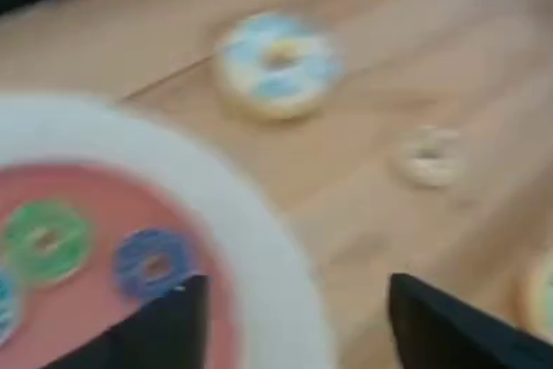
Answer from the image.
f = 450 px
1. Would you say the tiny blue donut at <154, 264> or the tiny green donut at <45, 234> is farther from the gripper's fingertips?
The tiny green donut
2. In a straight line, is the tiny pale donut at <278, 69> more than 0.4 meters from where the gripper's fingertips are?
No
